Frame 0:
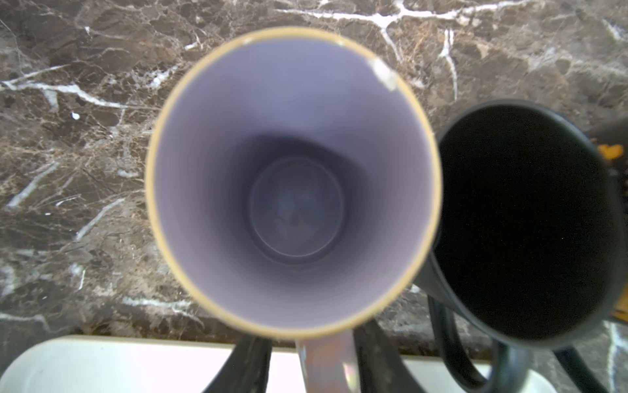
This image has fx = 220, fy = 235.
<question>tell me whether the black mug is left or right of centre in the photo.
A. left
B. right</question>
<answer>B</answer>
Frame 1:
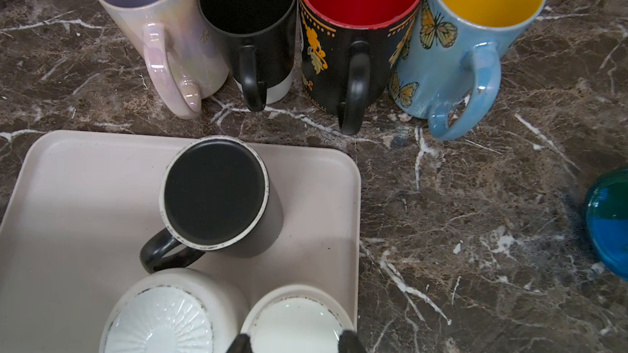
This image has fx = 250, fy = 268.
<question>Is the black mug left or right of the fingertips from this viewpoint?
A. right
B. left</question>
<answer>B</answer>
